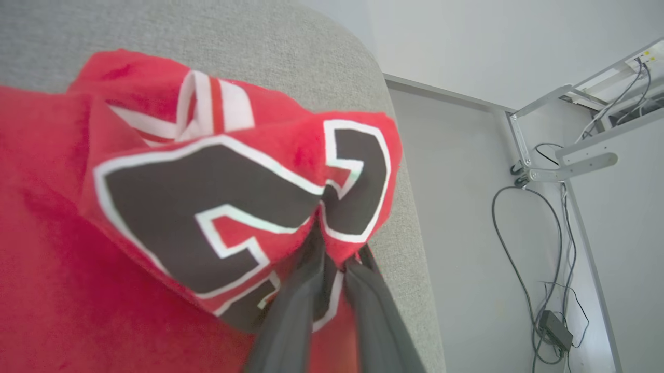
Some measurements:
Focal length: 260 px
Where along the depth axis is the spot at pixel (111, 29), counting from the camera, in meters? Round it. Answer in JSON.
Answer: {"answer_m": 0.16}
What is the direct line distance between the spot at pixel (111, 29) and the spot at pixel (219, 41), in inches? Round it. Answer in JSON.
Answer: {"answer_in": 3}
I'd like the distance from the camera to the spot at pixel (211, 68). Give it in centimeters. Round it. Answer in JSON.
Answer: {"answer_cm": 18}
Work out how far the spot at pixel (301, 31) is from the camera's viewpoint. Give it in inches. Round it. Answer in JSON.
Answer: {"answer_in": 10}
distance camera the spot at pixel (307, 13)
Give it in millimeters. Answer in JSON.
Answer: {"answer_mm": 259}
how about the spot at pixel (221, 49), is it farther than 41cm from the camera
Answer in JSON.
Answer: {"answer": false}
